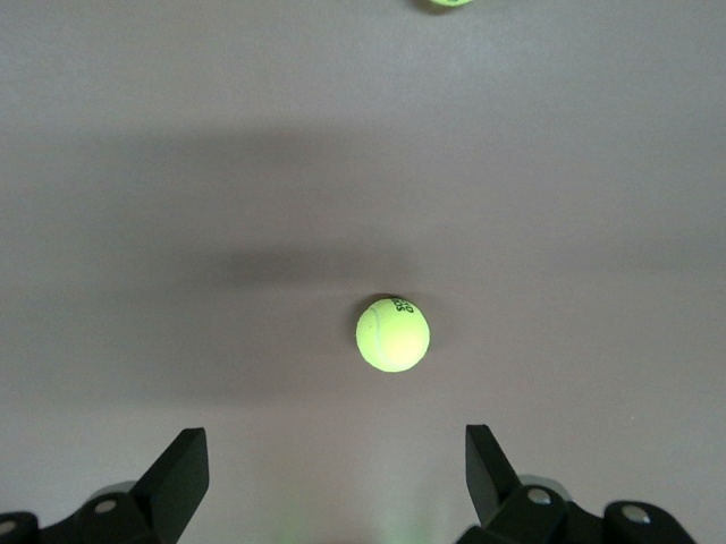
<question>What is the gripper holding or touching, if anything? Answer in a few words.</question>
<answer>Nothing, it's empty</answer>
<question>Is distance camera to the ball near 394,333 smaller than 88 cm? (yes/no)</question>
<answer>yes</answer>
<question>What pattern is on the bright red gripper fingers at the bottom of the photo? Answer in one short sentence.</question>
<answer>The gripper fingers are black, not bright red.</answer>
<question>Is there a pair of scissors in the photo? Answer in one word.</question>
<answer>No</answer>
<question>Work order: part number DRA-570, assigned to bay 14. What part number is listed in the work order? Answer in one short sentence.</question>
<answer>The part number listed is DRA-570.</answer>
